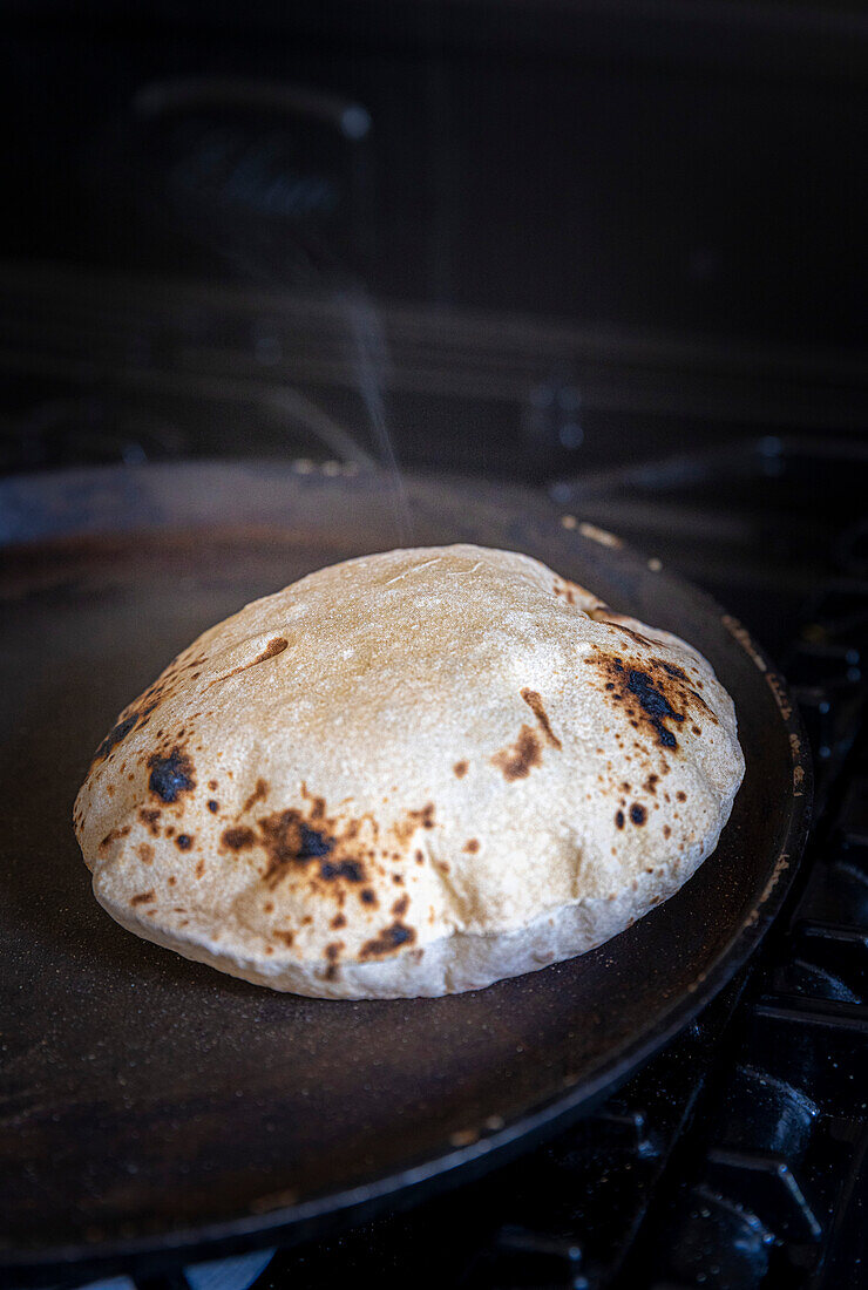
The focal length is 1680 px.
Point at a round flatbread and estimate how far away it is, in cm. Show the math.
Location: (411, 778)
Edge pixels: (80, 829), (736, 726)
Size in pixels = sqrt((736 - 80)^2 + (829 - 726)^2) = 664 px
Physical size: about 16.0 cm
Depth = focal length * physical size / size in pixels = 1680 * 16.0 / 664 = 40.5 cm
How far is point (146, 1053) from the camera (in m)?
0.39
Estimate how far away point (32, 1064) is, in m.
0.39
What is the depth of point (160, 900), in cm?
39.6
